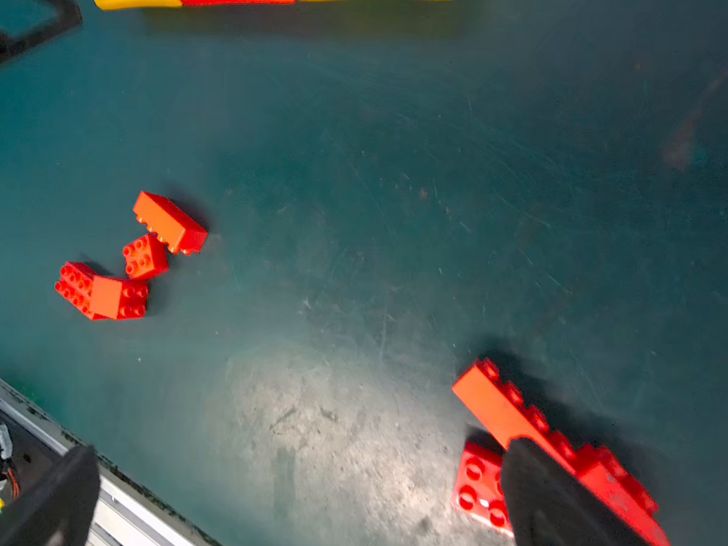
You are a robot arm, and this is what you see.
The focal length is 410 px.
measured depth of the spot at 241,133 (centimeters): 34
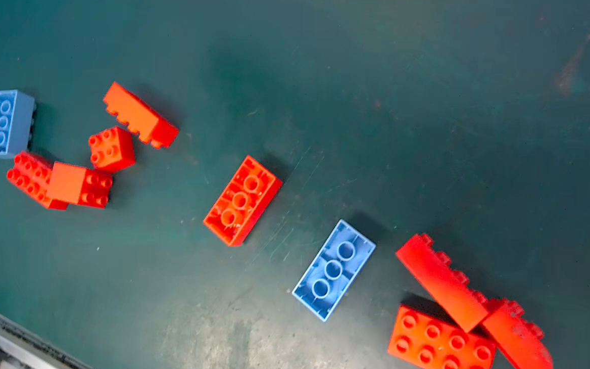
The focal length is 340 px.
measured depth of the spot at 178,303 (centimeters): 30
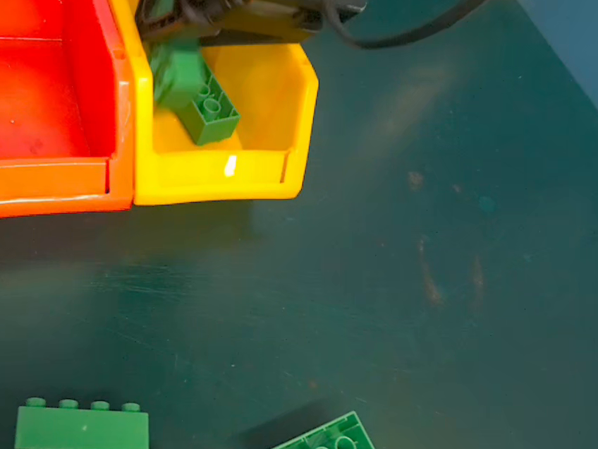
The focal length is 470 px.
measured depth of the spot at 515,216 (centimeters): 48
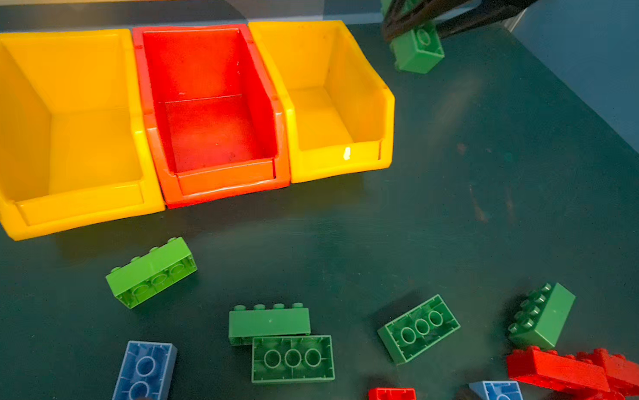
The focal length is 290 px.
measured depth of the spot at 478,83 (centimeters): 50
